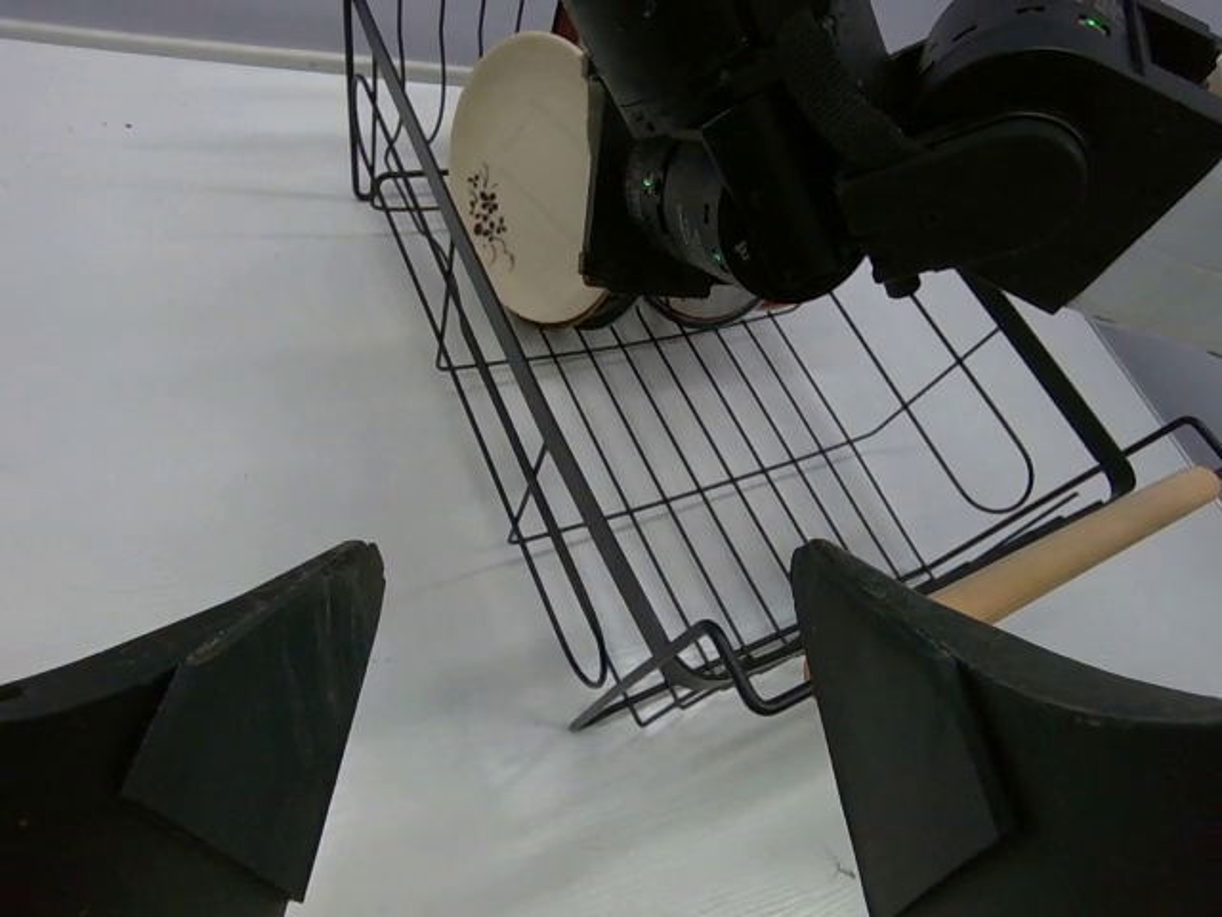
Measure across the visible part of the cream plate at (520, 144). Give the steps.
Actual size ≈ 15.6 cm
Opposite edges: (511, 39), (532, 320)
Apparent size = sqrt((532 - 511)^2 + (320 - 39)^2) = 282 px
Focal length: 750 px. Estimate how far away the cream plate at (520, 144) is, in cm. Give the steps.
Distance from the camera = focal length * actual size / apparent size = 750 * 15.6 / 282 = 41.5 cm
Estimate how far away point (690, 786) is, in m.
0.393
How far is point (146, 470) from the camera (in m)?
0.377
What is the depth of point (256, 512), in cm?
38.5
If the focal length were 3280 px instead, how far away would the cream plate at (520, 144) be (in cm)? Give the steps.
Distance from the camera = focal length * actual size / apparent size = 3280 * 15.6 / 282 = 181.4 cm
